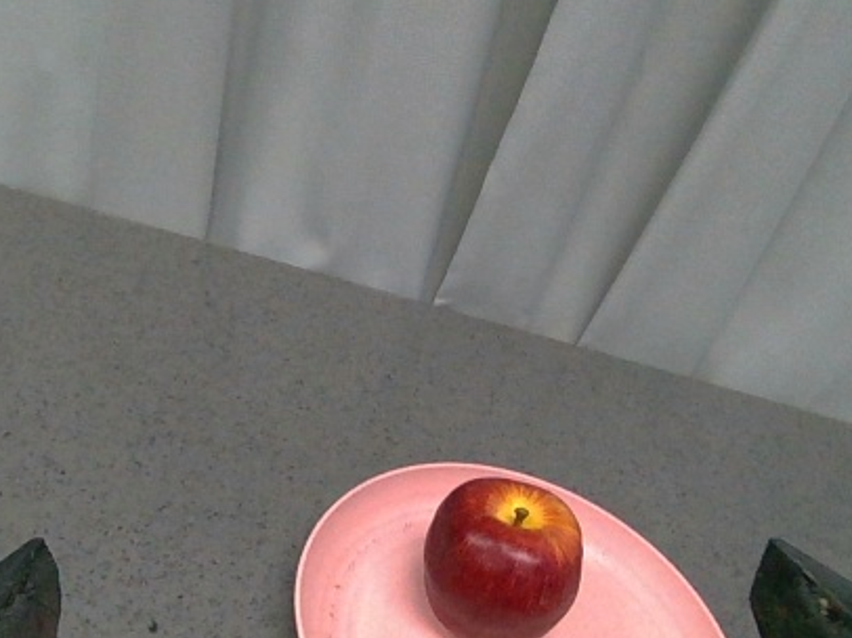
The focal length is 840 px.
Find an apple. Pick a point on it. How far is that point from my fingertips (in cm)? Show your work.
Where the fingertips would meet: pixel (407, 567), depth: about 10.2 cm
Apple: pixel (502, 538), depth: about 38.3 cm
Forward = object depth - fingertip depth = 38.3 - 10.2 = 28.1 cm
Right of the fingertips: about 7.2 cm
Down from the fingertips: about 3.8 cm
Straight-line distance = sqrt(forward^2 + right^2 + down^2) = sqrt(28.1^2 + 7.2^2 + 3.8^2) = 29.3 cm
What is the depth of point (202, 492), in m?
0.474
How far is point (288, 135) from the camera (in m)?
0.651
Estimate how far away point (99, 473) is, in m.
0.469
